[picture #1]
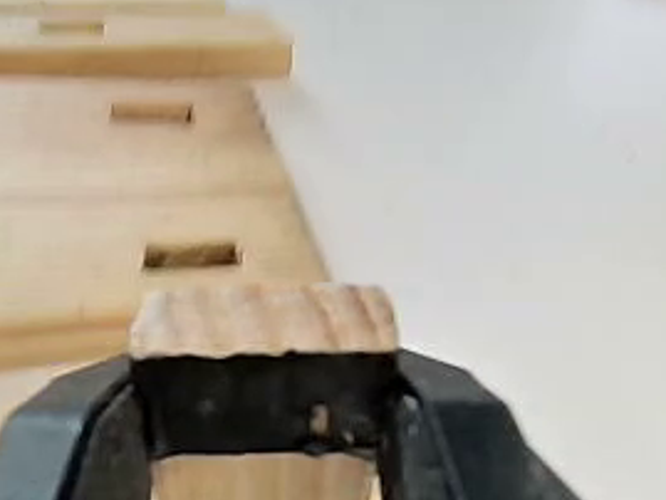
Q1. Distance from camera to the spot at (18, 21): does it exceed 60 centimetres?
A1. Nope

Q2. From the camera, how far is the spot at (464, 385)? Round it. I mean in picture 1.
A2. 9 centimetres

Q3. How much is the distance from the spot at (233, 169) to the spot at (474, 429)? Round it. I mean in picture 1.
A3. 21 centimetres

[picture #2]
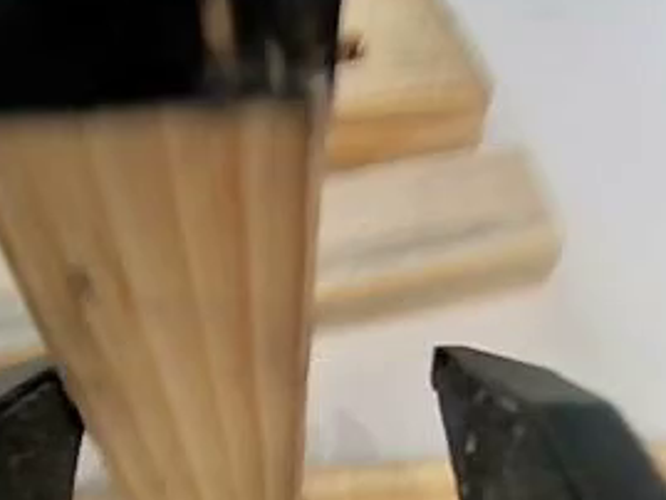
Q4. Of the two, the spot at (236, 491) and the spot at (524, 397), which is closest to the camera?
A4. The spot at (524, 397)

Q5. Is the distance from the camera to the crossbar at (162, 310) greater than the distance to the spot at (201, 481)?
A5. Nope

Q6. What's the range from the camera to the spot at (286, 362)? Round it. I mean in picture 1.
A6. 9 centimetres

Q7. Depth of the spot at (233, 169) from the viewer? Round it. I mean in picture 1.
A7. 27 centimetres

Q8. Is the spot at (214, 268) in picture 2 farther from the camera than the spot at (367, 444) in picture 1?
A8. Nope

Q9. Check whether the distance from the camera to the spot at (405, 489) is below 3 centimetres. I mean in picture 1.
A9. Nope

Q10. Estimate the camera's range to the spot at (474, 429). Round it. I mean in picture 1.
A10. 7 centimetres

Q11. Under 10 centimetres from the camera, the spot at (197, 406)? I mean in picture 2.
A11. Yep

